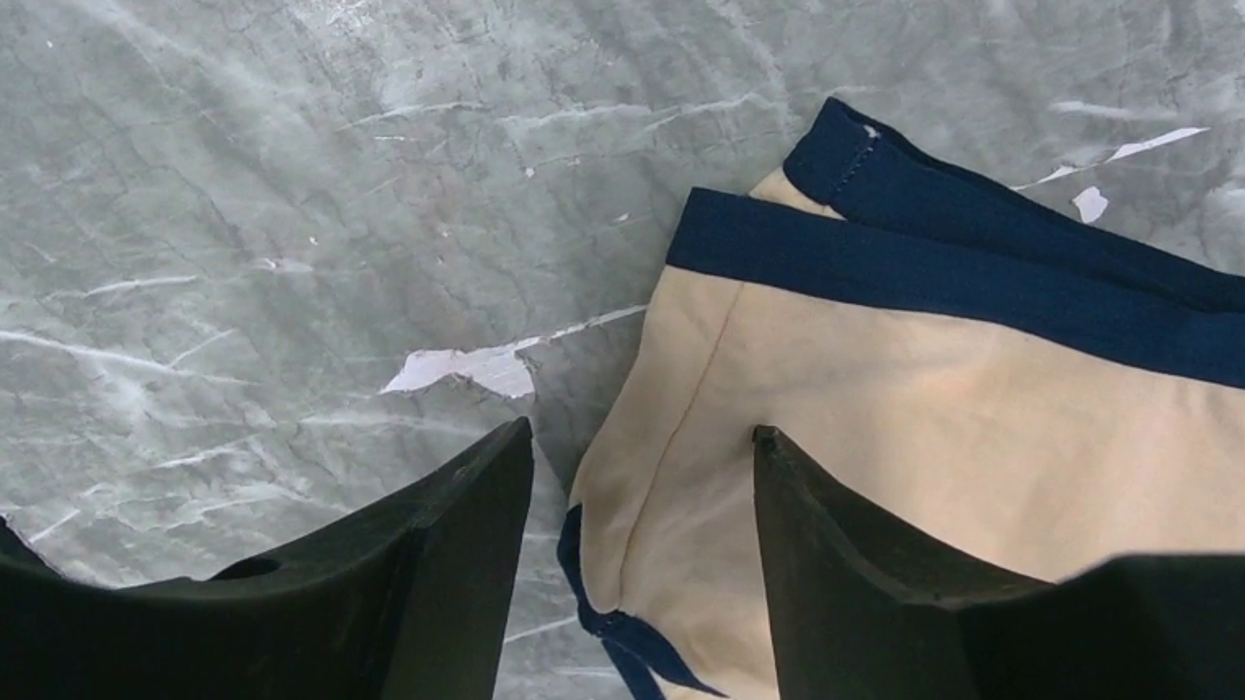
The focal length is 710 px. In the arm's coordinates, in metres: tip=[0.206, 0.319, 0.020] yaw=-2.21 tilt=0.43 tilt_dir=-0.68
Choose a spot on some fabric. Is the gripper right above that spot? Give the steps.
Fabric: at (1067, 392)
Spot straight below the gripper: (638, 418)
Error right in the image: about 0.092 m
Error up in the image: about 0.006 m
Image right, in the arm's axes = (cos(yaw), sin(yaw)) = (cos(-2.21), sin(-2.21)) = (-0.597, -0.803)
Image up, in the arm's axes = (-sin(yaw), cos(yaw)) = (0.803, -0.597)
Move = error right * image right + error up * image up = 0.092 * (-0.597, -0.803) + 0.006 * (0.803, -0.597) = (-0.050, -0.077) m
Goal = tip + move = (0.206, 0.319) + (-0.050, -0.077) = (0.156, 0.242) m
Distance to move = sqrt((-0.050)^2 + (-0.077)^2) = 0.092 m
Lined up (within 0.02 m)? 0.092 >= 0.02, so no
